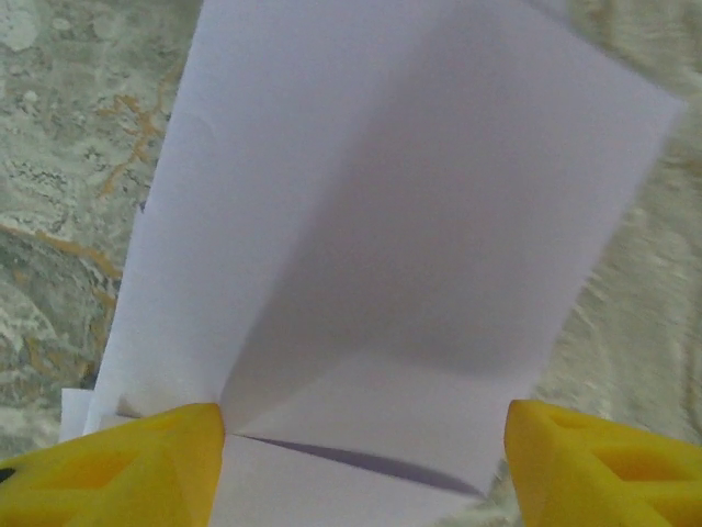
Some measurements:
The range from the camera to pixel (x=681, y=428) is 5 in.
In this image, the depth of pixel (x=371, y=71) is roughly 3 in.
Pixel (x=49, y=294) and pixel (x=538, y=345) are 4 in apart.
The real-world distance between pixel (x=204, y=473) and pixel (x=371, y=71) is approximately 3 in.
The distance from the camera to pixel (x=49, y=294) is 4 in.
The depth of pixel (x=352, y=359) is 4 in.
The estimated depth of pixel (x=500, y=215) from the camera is 4 in.
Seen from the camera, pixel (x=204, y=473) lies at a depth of 3 in.
